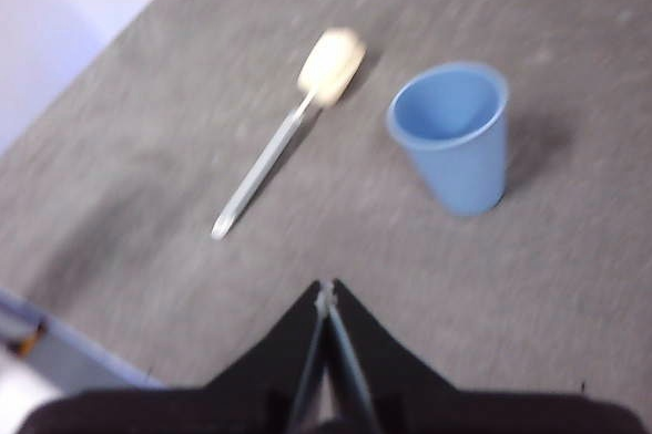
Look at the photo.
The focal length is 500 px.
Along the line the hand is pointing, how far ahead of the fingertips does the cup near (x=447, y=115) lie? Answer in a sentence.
Projected onto the approach axis, the distance from the fingertips to the cup near (x=447, y=115) comes to 287 mm.
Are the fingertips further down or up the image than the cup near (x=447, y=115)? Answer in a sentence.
The fingertips are further down in the image.
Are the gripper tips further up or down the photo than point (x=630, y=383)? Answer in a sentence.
In the photo, the gripper tips appear further up.
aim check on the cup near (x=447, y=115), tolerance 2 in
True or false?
False
